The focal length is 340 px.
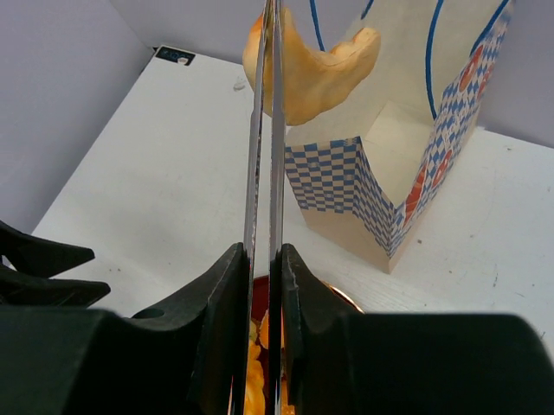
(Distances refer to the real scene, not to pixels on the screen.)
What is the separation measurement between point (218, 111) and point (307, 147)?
0.448 metres

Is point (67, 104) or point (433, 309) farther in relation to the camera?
point (67, 104)

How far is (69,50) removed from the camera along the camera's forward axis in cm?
69.8

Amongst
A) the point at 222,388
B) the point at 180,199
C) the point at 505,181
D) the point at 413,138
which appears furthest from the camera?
the point at 180,199

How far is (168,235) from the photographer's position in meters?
0.633

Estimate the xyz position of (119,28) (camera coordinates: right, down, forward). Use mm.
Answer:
(-364, -423, 771)

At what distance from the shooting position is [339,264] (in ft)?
1.757

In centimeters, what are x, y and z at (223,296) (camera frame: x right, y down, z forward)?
(-1.4, 2.2, 8.8)

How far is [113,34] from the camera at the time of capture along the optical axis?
0.763m

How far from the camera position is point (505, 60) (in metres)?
0.431

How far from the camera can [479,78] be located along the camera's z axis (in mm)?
388

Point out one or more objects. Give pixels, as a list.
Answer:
- paper bag [381, 181]

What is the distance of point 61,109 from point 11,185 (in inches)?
7.49

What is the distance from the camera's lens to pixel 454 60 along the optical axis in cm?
44.1

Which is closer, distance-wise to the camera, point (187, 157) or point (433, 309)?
point (433, 309)

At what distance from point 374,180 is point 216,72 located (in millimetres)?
582

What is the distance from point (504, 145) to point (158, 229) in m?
0.612

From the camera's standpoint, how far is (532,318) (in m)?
0.446
